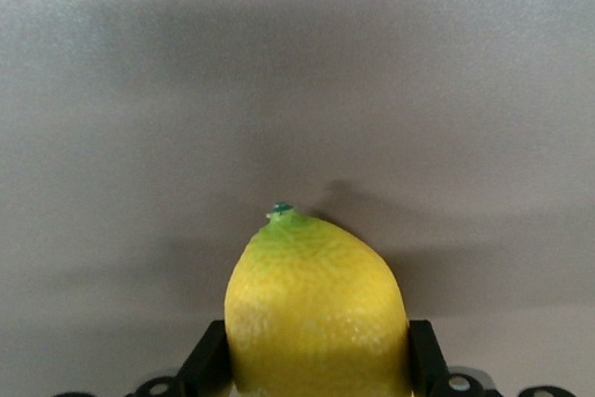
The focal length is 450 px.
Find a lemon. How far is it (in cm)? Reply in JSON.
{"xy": [316, 320], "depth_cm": 13.4}
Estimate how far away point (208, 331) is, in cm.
14.6
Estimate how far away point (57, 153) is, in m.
0.17
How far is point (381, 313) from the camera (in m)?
0.14
